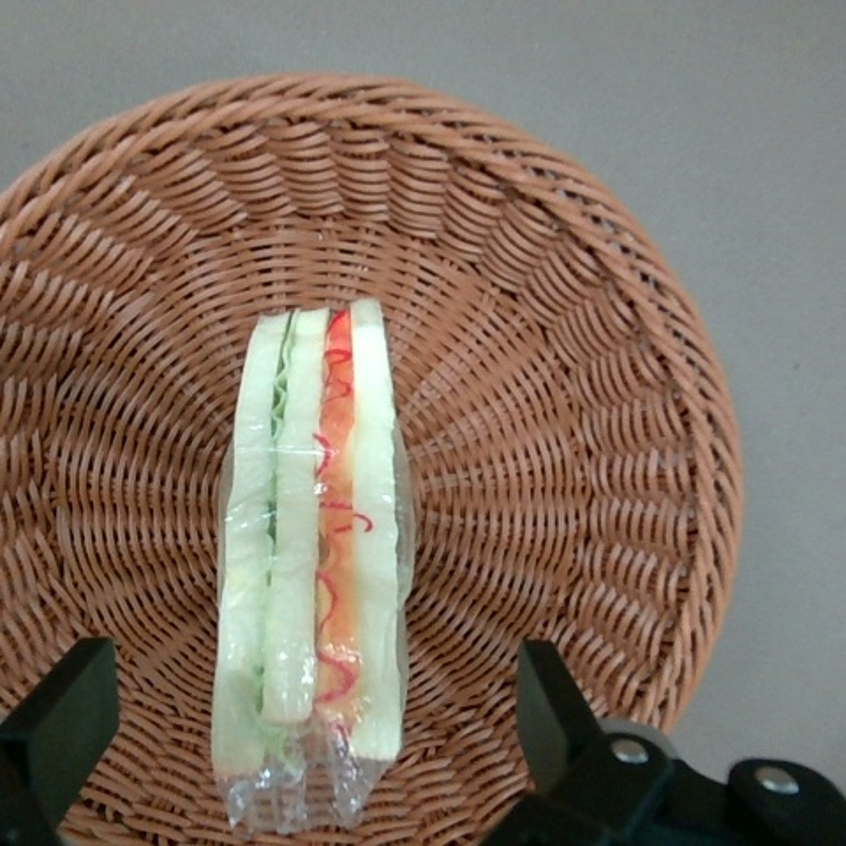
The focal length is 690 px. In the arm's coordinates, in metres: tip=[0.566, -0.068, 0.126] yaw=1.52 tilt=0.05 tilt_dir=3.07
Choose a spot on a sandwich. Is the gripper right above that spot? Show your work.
Sandwich: at (311, 564)
Going straight down, the gripper lands at: (324, 640)
Error right in the picture ~ -0.004 m
Error up in the picture ~ 0.015 m
Picture right, in the arm's axes = (cos(yaw), sin(yaw)) = (cos(1.52), sin(1.52)) = (0.051, 0.999)
Picture up, in the arm's axes = (-sin(yaw), cos(yaw)) = (-0.999, 0.051)
Move = error right * picture right + error up * picture up = -0.004 * (0.051, 0.999) + 0.015 * (-0.999, 0.051) = (-0.015, -0.003) m
Target = tip + move = (0.566, -0.068) + (-0.015, -0.003) = (0.551, -0.071) m
Distance to move = sqrt((-0.015)**2 + (-0.003)**2) = 0.015 m
Lined up (within 0.02 m)? 0.015 < 0.02, so yes
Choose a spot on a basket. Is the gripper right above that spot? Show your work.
Basket: at (563, 390)
Going straight down, the gripper lands at: (324, 640)
Error right in the picture ~ 0.088 m
Error up in the picture ~ 0.056 m
Picture right, in the arm's axes = (cos(yaw), sin(yaw)) = (cos(1.52), sin(1.52)) = (0.051, 0.999)
Picture up, in the arm's axes = (-sin(yaw), cos(yaw)) = (-0.999, 0.051)
Move = error right * picture right + error up * picture up = 0.088 * (0.051, 0.999) + 0.056 * (-0.999, 0.051) = (-0.051, 0.091) m
Target = tip + move = (0.566, -0.068) + (-0.051, 0.091) = (0.515, 0.023) m
Distance to move = sqrt((-0.051)**2 + 0.091**2) = 0.104 m
Lined up (within 0.02 m)? 0.104 >= 0.02, so no
